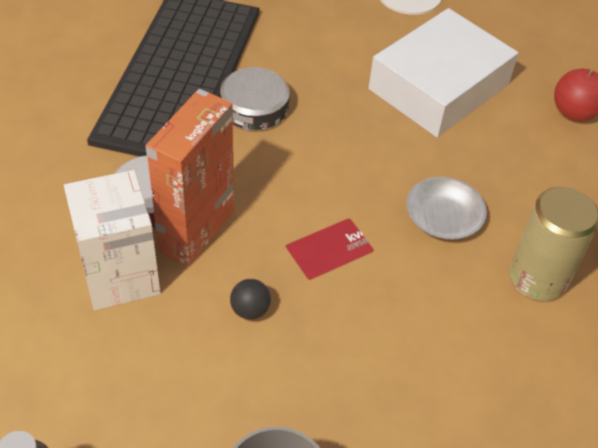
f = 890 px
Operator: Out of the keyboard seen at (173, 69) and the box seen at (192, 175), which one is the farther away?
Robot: the keyboard
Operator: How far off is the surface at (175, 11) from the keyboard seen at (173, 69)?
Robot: 11.4 centimeters
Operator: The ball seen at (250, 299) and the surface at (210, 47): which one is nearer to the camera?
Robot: the ball seen at (250, 299)
